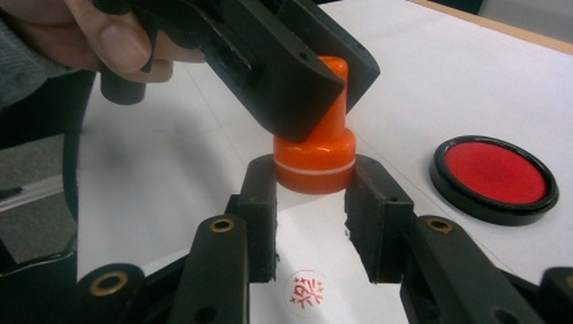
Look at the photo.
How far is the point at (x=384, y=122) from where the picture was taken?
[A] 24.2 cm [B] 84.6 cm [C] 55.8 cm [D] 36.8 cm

A

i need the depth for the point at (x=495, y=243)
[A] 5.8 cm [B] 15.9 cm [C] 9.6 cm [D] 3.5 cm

B

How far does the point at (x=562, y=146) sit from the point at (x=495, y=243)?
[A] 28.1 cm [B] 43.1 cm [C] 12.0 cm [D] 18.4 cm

C

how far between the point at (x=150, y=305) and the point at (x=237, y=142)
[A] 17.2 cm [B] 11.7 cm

A

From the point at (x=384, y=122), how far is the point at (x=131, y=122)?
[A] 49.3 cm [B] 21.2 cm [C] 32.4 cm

B

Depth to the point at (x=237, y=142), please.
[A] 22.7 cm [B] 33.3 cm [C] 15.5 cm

A

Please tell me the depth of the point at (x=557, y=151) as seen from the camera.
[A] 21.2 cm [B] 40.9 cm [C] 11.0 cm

A

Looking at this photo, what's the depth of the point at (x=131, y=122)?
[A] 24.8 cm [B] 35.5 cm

A

